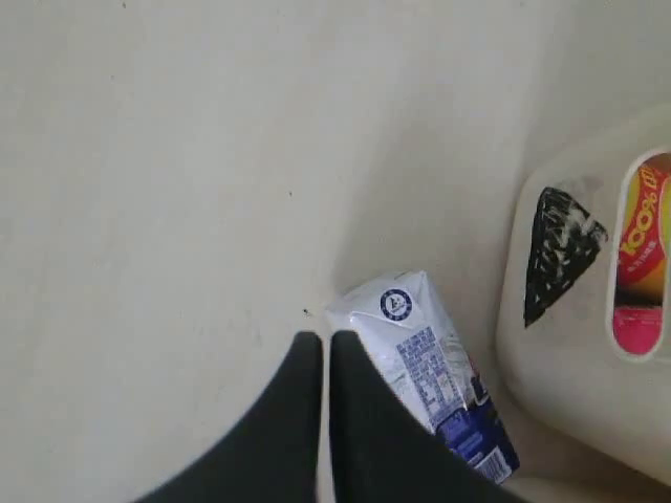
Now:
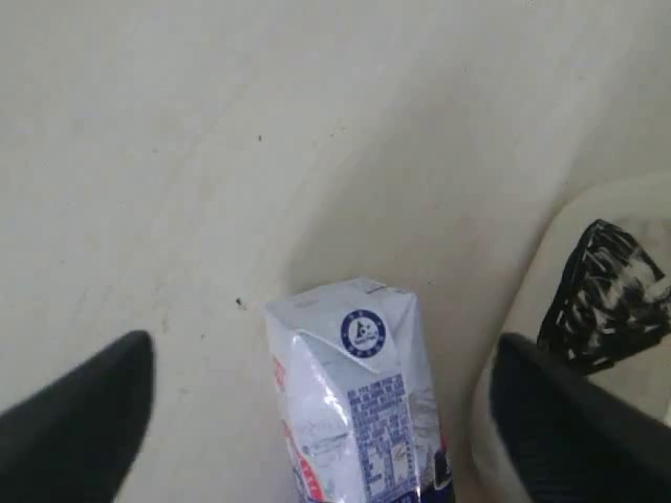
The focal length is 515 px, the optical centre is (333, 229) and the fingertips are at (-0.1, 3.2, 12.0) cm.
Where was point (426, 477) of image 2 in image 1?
[468, 396]
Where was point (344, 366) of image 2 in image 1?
[389, 329]
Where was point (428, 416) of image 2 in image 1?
[457, 353]
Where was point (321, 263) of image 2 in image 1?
[356, 268]
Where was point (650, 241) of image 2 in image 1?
[578, 193]
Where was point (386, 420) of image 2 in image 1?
[427, 360]
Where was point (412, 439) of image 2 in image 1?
[450, 370]
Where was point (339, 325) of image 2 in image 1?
[378, 303]
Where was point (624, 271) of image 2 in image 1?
[567, 219]
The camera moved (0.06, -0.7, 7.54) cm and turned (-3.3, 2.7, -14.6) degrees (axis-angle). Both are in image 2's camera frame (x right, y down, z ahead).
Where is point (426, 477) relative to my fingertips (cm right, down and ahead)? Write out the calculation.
Same point in image 1: (468, 396)
Lens distortion: small
Corrected for the turn = (468, 396) rotated by (3.3, -2.7, 14.6) degrees = (399, 387)
Parallax in y = 387 − 477 = -90 px
Pixels from centre = 387 − 229 = 158 px
Depth = (focal length × move down − pixels from centre × move ahead) ÷ parallax = (515 × (-0.7) − 158 × 7.54) ÷ (-90) = (-360.5 − 1191.32) ÷ (-90) = -1551.82 ÷ (-90) = 17.2 cm
Right of the camera = (x − centre x) × depth ÷ focal length = (426 − 333) × 17.2 ÷ 515 = 3.1 cm
Down from the camera = (y − centre y) × depth ÷ focal length = (477 − 229) × 17.2 ÷ 515 = 8.3 cm
Offset = (right, down, depth) − fingertips = (3.1, 8.3, 17.2) − (-0.1, 3.2, 12.0) = (3.2, 5.1, 5.2) cm
Would closing now pinch that exact spot? no
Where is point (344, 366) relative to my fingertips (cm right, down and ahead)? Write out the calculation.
Same point in image 1: (389, 329)
Lens distortion: small
Corrected for the turn = (389, 329) rotated by (3.3, -2.7, 14.6) degrees = (341, 306)
Parallax in y = 306 − 366 = -60 px
Pixels from centre = 306 − 229 = 77 px
Depth = (focal length × move down − pixels from centre × move ahead) ÷ parallax = (515 × (-0.7) − 77 × 7.54) ÷ (-60) = (-360.5 − 580.58) ÷ (-60) = -941.08 ÷ (-60) = 15.7 cm
Right of the camera = (x − centre x) × depth ÷ focal length = (344 − 333) × 15.7 ÷ 515 = 0.3 cm
Down from the camera = (y − centre y) × depth ÷ focal length = (366 − 229) × 15.7 ÷ 515 = 4.2 cm
Offset = (right, down, depth) − fingertips = (0.3, 4.2, 15.7) − (-0.1, 3.2, 12.0) = (0.4, 1.0, 3.7) cm
Would closing now pinch that exact spot? no
